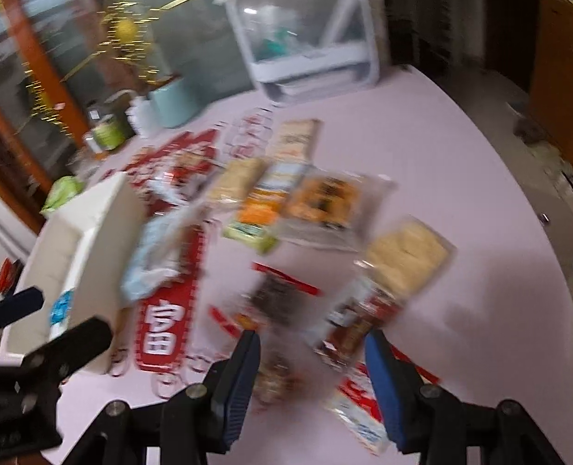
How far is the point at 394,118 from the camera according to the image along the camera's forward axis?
1.430ft

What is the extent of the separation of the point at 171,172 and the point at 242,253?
0.650 feet

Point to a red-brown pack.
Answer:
[358,320]

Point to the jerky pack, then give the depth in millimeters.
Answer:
(277,299), 262 millimeters

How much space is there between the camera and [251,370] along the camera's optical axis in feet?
0.331

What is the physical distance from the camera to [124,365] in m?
0.284

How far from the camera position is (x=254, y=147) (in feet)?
1.583

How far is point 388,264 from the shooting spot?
0.796 feet

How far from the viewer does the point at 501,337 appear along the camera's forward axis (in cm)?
18.7

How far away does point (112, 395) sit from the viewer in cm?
26.1

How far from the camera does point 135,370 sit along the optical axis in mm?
276

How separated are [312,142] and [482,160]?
0.864 ft

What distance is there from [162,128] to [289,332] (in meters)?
0.675

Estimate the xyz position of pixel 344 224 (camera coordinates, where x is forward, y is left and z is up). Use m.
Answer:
(0.272, -0.056, 0.008)

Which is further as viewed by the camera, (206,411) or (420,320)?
(420,320)

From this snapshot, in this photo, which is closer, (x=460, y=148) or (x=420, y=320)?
(x=420, y=320)

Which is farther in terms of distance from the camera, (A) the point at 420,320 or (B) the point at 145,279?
(B) the point at 145,279

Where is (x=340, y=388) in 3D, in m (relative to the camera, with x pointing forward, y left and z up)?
(0.201, -0.042, -0.126)

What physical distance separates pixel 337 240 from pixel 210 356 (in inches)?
6.90
